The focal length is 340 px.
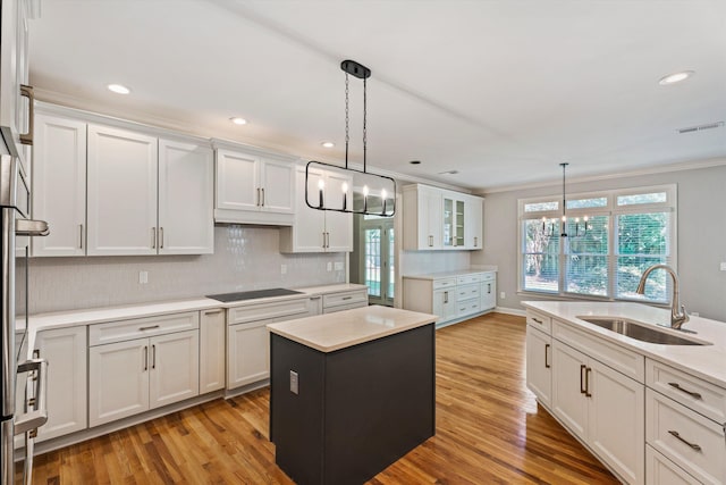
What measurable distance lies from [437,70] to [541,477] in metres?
2.77

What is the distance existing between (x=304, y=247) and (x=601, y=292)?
528 cm

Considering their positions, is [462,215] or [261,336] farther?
[462,215]

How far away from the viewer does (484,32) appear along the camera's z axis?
76.8 inches

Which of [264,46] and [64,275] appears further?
[64,275]

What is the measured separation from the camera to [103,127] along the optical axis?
275cm

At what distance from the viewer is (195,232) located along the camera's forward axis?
326 centimetres

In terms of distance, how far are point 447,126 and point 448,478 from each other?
3027 millimetres

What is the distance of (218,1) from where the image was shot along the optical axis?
5.66ft

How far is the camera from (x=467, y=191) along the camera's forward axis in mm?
7520

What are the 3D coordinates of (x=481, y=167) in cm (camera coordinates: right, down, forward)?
(188, -119, 539)

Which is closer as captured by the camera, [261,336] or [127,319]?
[127,319]

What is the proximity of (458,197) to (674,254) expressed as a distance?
3.40 metres

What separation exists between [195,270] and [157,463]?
173 cm

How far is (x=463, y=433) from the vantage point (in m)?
2.65

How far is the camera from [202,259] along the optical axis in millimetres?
3541

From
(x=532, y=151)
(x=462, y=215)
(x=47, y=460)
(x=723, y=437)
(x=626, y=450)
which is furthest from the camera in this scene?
(x=462, y=215)

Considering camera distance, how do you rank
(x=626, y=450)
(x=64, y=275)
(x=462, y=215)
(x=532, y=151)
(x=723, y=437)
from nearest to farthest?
(x=723, y=437), (x=626, y=450), (x=64, y=275), (x=532, y=151), (x=462, y=215)

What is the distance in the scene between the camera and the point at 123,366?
2654 mm

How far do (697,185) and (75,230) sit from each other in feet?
24.9

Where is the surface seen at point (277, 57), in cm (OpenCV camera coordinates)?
(-56, -122, 224)

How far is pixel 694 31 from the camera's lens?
193cm

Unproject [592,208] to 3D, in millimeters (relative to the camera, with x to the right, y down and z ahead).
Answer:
(4090, -606, 6055)
